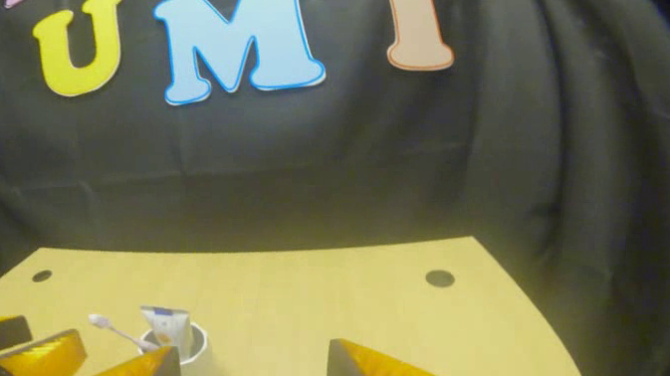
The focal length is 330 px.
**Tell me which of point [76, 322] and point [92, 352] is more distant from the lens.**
Point [76, 322].

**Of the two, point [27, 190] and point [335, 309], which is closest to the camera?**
Point [335, 309].

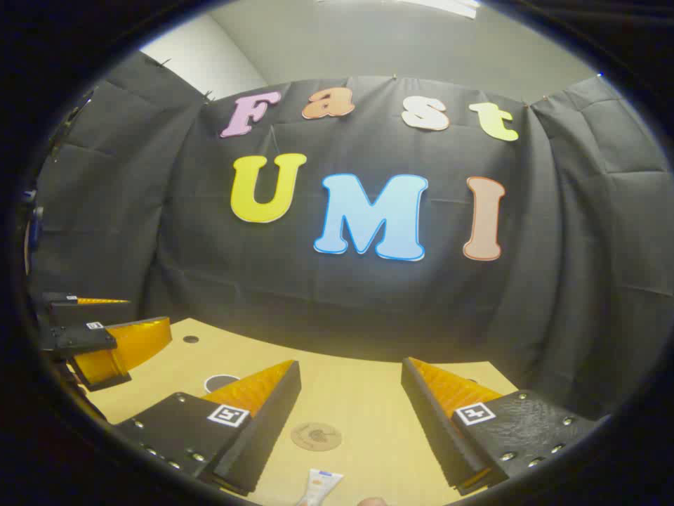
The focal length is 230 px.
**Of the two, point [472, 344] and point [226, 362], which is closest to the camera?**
Point [226, 362].

